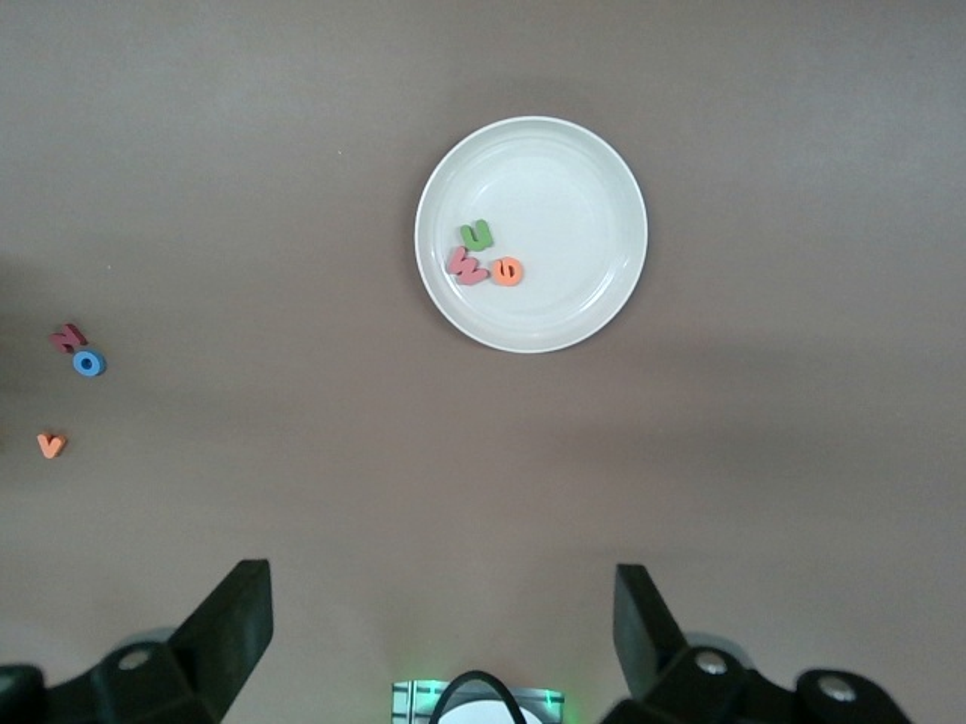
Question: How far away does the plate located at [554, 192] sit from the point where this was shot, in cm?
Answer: I'd estimate 50.5 cm.

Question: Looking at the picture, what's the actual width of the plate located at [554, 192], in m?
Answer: About 0.197 m, judging by the image.

